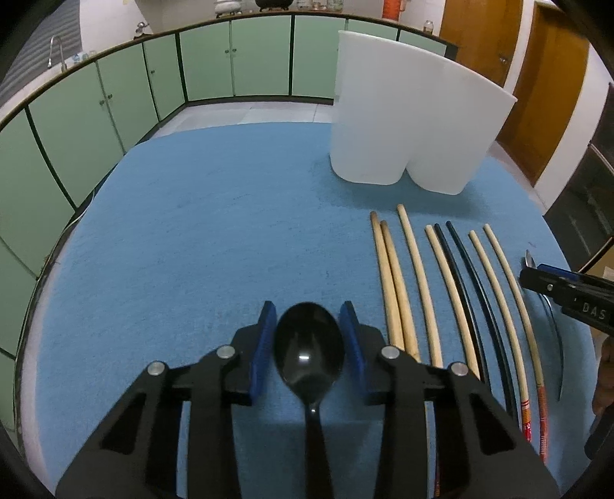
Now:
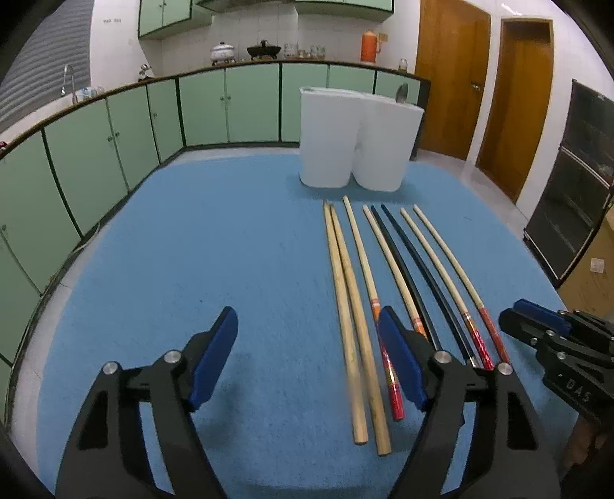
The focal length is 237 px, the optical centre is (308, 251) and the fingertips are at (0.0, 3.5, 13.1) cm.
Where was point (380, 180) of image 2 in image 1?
[443, 180]
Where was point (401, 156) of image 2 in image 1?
[478, 151]
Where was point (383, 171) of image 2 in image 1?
[449, 169]
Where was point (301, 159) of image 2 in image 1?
[334, 136]
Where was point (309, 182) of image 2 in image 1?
[346, 176]
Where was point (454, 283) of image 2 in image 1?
[521, 352]
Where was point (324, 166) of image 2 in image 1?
[372, 157]
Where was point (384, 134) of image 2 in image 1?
[463, 118]
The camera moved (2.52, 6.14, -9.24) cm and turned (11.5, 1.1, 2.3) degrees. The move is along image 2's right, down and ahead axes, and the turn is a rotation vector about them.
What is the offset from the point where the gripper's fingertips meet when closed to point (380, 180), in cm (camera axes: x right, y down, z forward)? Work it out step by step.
Same point in image 1: (443, 180)
Lens distortion: too large to triangulate
Depth ≈ 29.3 cm
Right of the camera ≈ 9.6 cm
Down from the camera ≈ -9.5 cm
Offset = (right, down, depth) - fingertips = (9.6, -9.5, 29.3) - (0.0, 3.5, 13.1) = (9.6, -13.0, 16.2) cm
If I closed now, would that point be between the fingertips? no
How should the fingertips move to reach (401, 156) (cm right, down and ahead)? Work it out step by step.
Same point in image 1: (478, 151)
Lens distortion: too large to triangulate
Depth ≈ 26.7 cm
Right of the camera ≈ 11.9 cm
Down from the camera ≈ -12.1 cm
Offset = (right, down, depth) - fingertips = (11.9, -12.1, 26.7) - (0.0, 3.5, 13.1) = (11.9, -15.6, 13.6) cm
If I closed now, would that point be between the fingertips? no
